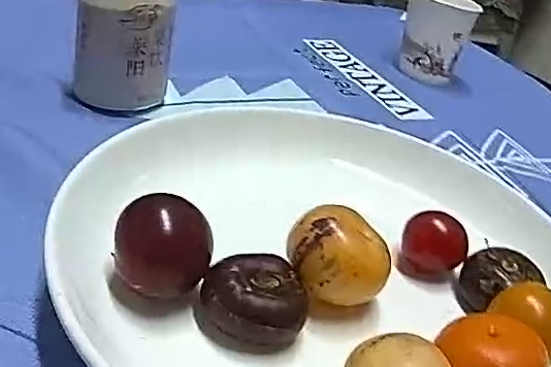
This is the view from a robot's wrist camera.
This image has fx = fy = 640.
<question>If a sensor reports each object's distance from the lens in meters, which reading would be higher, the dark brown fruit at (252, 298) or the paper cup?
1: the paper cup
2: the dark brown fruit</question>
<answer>1</answer>
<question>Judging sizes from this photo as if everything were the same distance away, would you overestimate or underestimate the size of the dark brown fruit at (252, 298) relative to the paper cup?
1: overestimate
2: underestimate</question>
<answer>1</answer>
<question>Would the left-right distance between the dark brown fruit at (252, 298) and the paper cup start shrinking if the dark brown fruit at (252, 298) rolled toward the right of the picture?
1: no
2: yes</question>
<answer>2</answer>
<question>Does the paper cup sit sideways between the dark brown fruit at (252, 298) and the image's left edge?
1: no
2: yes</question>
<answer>1</answer>
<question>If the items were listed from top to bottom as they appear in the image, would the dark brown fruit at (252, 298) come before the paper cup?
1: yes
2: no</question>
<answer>2</answer>
